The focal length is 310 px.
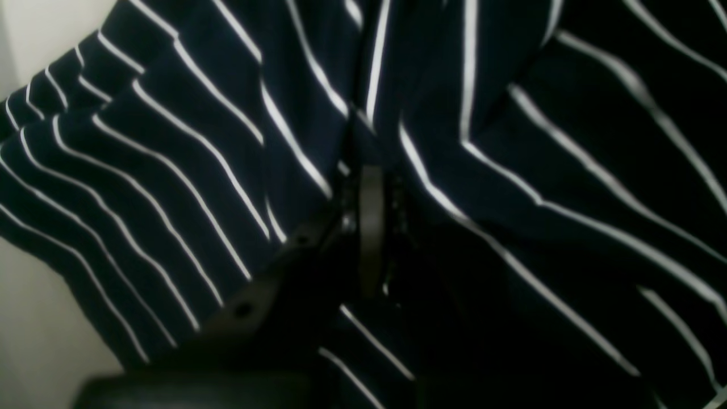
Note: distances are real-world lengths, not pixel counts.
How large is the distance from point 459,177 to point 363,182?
39mm

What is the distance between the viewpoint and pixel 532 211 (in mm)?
109

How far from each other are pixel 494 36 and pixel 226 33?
10.8 cm

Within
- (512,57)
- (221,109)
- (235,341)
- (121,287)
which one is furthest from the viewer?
(121,287)

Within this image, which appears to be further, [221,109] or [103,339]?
[103,339]

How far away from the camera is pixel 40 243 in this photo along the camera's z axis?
21.4 cm

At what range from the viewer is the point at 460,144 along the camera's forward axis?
113mm

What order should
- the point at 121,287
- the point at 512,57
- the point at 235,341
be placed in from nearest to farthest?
the point at 235,341 → the point at 512,57 → the point at 121,287

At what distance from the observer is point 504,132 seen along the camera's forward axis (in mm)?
110

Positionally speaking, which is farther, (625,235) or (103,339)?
(103,339)

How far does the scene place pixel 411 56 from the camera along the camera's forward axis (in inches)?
4.38

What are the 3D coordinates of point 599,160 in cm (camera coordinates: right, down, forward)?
(7.6, -1.6, 10.2)

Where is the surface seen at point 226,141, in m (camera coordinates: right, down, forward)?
(-0.068, -0.031, 0.145)

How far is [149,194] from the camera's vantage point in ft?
0.554

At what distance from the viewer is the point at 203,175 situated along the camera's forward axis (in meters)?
0.154

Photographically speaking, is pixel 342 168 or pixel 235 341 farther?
pixel 342 168

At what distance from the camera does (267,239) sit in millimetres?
148

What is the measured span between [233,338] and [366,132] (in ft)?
0.288

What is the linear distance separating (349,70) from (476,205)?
0.070 metres

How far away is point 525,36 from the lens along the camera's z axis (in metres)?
0.097

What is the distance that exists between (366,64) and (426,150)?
0.128 ft

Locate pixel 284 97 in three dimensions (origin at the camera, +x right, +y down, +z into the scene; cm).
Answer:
(-3.4, -4.4, 12.3)

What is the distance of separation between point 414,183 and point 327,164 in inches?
1.43
